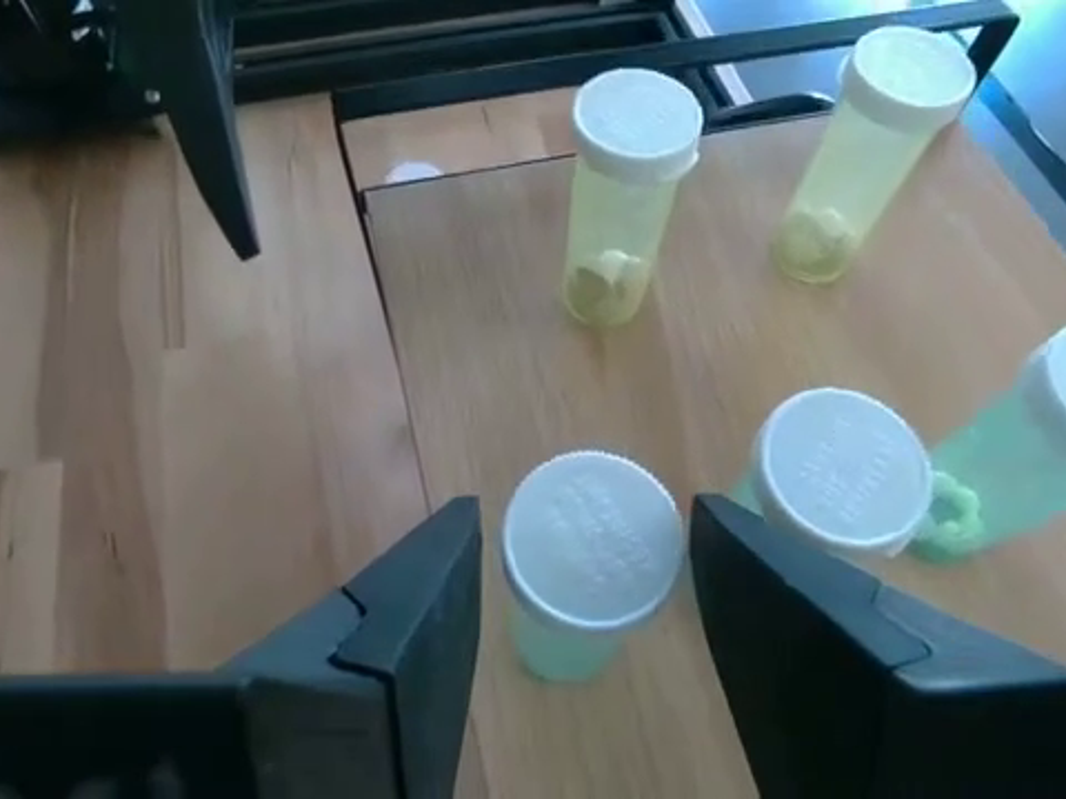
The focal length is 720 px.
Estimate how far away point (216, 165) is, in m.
0.164
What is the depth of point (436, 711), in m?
0.074
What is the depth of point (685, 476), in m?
0.172
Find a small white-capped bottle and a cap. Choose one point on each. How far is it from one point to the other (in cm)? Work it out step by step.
Small white-capped bottle: pixel (636, 109), depth ≈ 14.7 cm
Cap: pixel (842, 480), depth ≈ 10.7 cm
Gap in the image plane ≈ 7.6 cm
Depth gap = 14.7 - 10.7 = 4.0 cm
Total distance = √(gap in the image plane² + depth gap²) = √(7.6² + 4.0²) = 8.6 cm
